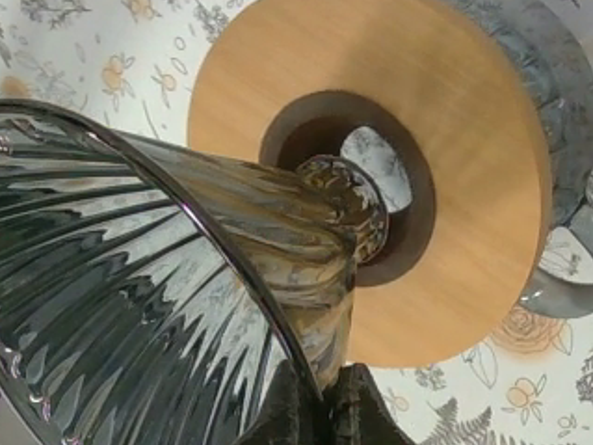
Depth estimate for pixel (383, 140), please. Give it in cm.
It's about 21.2 centimetres away.
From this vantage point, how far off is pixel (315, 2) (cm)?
The camera is 20.4 centimetres from pixel (315, 2).
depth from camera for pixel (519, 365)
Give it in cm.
About 33.2 centimetres from the camera.
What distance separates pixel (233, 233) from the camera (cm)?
I'd say 14.7 centimetres.
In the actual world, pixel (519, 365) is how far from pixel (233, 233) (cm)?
22.8 centimetres or so.
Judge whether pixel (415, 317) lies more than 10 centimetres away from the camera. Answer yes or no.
yes
